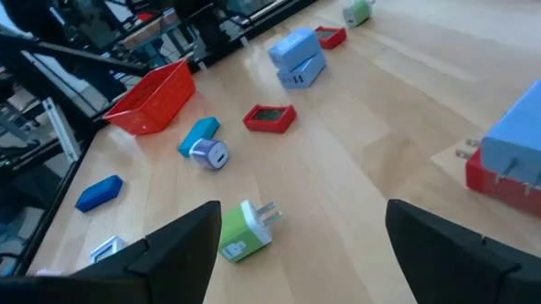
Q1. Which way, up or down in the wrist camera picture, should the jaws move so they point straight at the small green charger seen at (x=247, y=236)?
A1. Should be down.

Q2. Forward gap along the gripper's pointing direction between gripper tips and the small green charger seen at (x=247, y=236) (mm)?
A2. 99 mm ahead.

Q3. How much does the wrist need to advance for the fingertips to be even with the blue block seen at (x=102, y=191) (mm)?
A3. I'd say 277 mm.

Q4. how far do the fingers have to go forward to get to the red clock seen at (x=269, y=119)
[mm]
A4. The red clock seen at (x=269, y=119): 263 mm.

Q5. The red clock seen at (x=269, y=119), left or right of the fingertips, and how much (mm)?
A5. Maybe 24 mm to the left.

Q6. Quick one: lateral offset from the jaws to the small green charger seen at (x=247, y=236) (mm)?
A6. Looks like 36 mm to the left.

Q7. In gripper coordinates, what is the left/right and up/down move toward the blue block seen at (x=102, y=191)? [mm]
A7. Move the gripper 259 mm to the left and 125 mm down.

